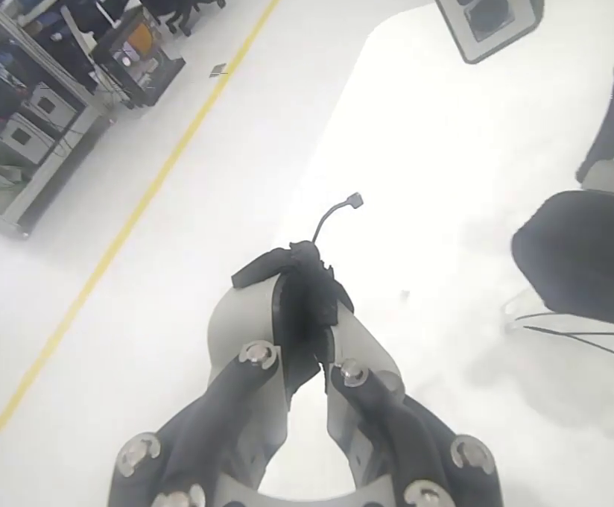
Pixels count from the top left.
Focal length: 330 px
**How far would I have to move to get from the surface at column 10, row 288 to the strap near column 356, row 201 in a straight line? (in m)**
2.83 m

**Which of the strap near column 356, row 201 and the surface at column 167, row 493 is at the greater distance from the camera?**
The strap near column 356, row 201

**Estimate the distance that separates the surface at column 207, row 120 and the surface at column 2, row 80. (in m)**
1.74 m

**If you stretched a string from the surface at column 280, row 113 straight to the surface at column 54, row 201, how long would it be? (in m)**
2.02 m

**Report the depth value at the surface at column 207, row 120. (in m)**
2.19 m

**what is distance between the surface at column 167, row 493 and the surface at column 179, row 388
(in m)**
1.37 m

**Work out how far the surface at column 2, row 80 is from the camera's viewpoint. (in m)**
2.61 m

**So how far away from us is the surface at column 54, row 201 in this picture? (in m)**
2.64 m

